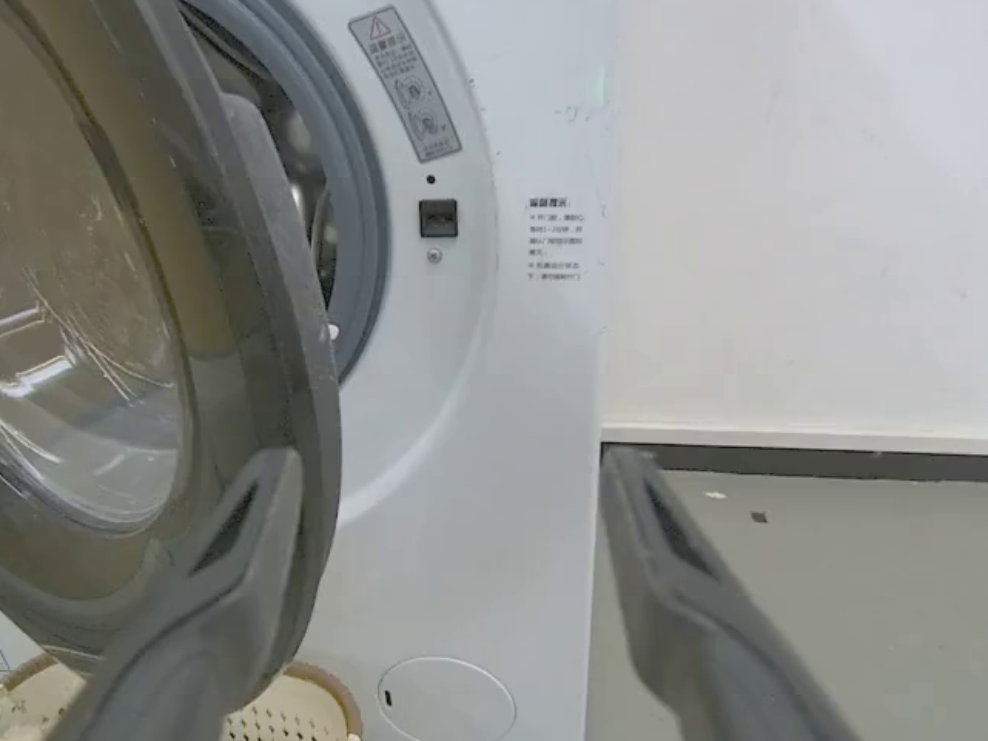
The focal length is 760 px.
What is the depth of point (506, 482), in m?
0.501
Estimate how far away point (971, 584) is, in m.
0.828
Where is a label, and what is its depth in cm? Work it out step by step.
Pixel: (383, 33)
Endpoints: (370, 12), (445, 154)
Size in the image = √((445 − 370)² + (154 − 12)²) = 161 px
Real size ≈ 8.1 cm
Distance = focal length × real size / size in the image = 760 × 8.1 / 161 = 38.2 cm
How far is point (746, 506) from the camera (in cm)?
98.5
